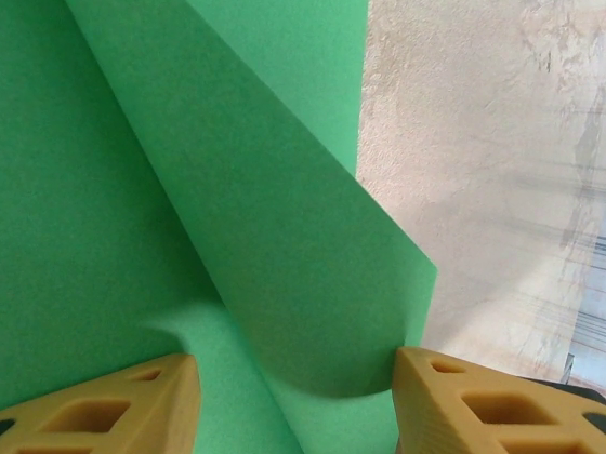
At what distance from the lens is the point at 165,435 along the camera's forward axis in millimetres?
73

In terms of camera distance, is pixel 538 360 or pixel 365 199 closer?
pixel 365 199

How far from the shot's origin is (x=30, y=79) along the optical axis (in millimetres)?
59

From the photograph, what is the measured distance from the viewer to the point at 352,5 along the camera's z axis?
0.343ft

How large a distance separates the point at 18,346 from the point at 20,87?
41 mm

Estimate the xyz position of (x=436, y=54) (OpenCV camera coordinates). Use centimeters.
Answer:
(4.6, -6.0, 14.5)

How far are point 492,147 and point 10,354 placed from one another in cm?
20.5

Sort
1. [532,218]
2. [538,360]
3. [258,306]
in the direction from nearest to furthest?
[258,306] < [532,218] < [538,360]

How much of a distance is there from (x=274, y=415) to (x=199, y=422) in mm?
27

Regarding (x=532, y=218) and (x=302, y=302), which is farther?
(x=532, y=218)

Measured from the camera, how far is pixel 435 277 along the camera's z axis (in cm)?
8.7

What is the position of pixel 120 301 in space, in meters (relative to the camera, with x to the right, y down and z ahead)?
(-0.034, 0.014, 0.077)

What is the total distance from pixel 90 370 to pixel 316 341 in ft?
0.141

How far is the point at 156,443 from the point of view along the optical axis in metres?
0.069

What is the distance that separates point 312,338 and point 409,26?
0.327ft

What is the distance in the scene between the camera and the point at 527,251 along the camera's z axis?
300mm

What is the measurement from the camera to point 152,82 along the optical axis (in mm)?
61

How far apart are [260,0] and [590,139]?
1.294 ft

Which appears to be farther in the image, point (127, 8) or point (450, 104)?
point (450, 104)

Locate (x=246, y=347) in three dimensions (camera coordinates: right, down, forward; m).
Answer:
(-0.014, 0.030, 0.104)

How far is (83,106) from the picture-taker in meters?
0.065

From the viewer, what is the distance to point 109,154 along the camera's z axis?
7.0cm

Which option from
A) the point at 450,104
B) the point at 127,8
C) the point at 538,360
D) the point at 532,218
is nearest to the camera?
the point at 127,8
